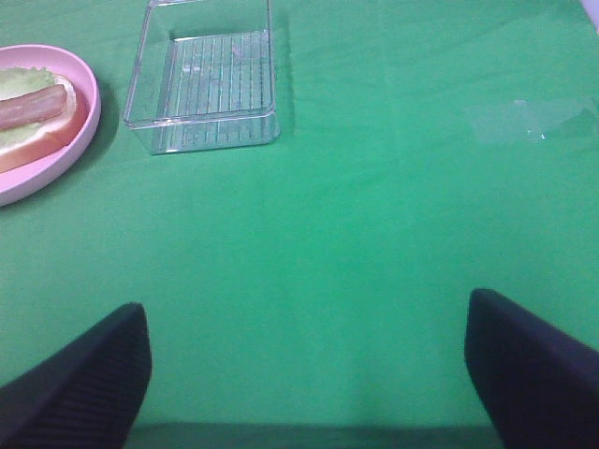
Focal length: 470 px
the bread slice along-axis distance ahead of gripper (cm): 33.8
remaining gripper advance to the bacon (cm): 35.5
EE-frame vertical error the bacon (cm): up by 0.3
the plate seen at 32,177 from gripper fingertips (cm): 36.5
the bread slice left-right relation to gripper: left
